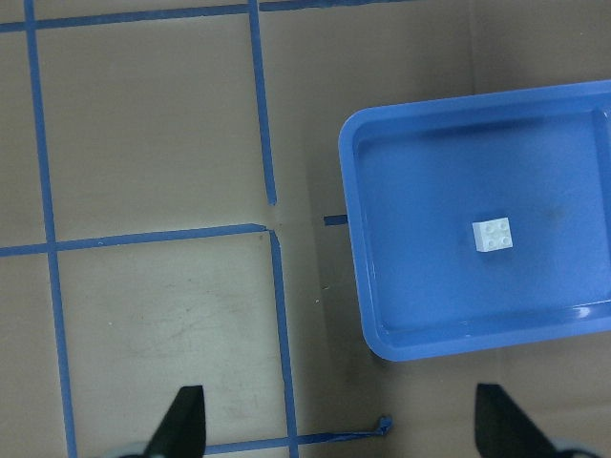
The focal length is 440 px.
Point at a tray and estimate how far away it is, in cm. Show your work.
Pixel: (435, 167)
Endpoints: (472, 96), (503, 345)
Span in the image = sqrt((503 - 472)^2 + (345 - 96)^2) = 251 px
True span ≈ 26.5 cm
Depth = focal length * true span / span in the image = 440 * 26.5 / 251 = 46.5 cm
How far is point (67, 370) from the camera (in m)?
0.480
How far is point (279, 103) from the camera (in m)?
0.487
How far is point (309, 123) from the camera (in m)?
0.488
